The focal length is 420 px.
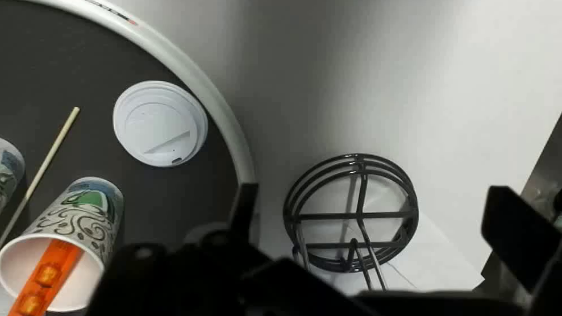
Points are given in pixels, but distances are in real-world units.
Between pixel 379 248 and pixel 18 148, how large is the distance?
44.7 centimetres

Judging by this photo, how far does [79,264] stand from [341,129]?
0.316 metres

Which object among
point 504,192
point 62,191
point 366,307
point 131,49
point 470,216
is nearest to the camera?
point 366,307

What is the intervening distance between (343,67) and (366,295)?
394mm

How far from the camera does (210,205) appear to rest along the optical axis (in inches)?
20.20

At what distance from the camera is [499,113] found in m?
0.515

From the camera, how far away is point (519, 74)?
19.71 inches

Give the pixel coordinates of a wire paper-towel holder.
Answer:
(358, 215)

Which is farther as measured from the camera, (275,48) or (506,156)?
(506,156)

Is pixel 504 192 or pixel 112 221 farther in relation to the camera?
pixel 112 221

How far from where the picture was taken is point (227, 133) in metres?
0.468

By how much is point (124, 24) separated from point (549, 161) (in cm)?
70.5

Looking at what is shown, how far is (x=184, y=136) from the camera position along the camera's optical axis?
46.8 cm

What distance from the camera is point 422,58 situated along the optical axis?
0.472 m

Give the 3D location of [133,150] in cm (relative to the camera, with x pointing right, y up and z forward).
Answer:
(-16.4, 0.9, 46.9)

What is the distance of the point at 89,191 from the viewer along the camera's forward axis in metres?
0.460

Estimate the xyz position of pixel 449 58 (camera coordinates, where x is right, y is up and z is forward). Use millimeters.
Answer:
(194, 115, 477)

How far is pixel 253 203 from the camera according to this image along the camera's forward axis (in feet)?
0.470
